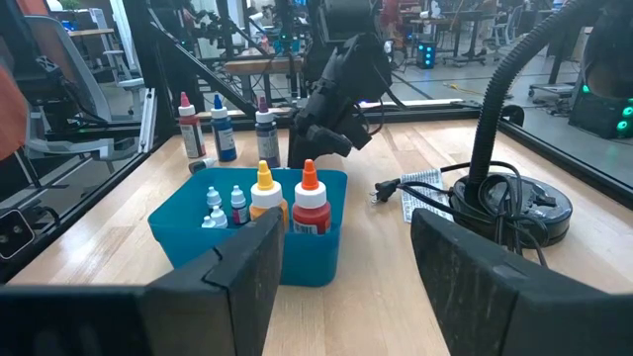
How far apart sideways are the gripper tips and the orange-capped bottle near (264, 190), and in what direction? 2.2 inches left
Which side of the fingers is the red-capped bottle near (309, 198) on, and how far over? 0.7 inches left
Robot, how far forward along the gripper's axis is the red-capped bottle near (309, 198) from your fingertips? 5.9 inches
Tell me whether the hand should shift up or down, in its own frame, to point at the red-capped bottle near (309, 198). down
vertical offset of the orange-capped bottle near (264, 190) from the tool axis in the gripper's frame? 2.0 inches down
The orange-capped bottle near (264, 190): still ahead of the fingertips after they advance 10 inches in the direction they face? nope
